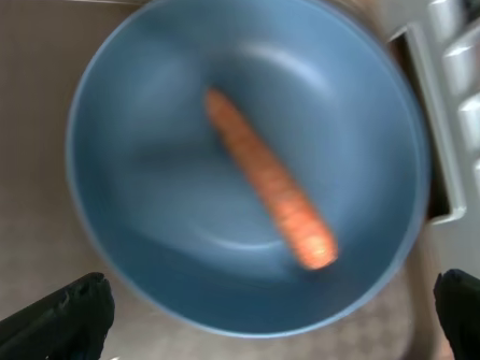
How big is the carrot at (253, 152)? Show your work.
Actual span: about 13.2 cm
Endpoints: (213, 90), (327, 264)
Apparent span = sqrt((327 - 213)^2 + (264 - 90)^2) = 208 px
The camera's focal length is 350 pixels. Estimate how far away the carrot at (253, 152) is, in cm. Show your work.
Depth = focal length * actual span / apparent span = 350 * 13.2 / 208 = 22.2 cm
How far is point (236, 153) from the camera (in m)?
0.217
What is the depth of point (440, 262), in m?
0.252
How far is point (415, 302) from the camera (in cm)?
24.7
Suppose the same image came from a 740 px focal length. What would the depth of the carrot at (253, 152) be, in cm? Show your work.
Depth = focal length * actual span / apparent span = 740 * 13.2 / 208 = 47.0 cm
